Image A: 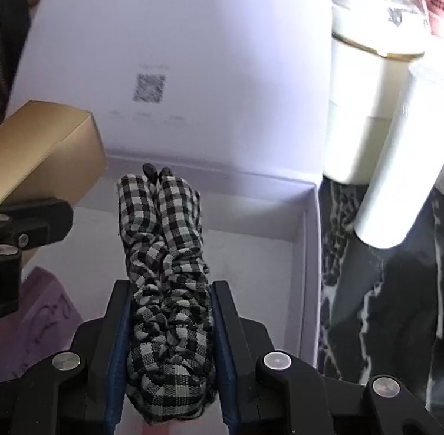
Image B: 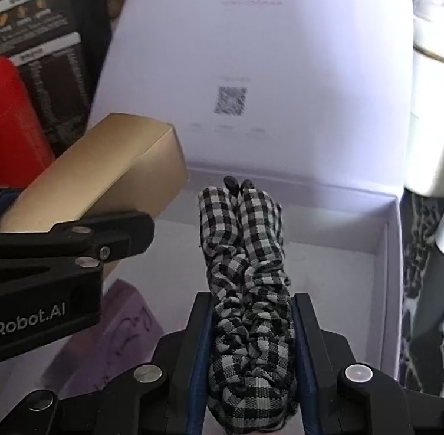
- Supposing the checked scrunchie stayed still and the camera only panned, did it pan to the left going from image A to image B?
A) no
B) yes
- B
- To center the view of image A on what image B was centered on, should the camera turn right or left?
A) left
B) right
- A
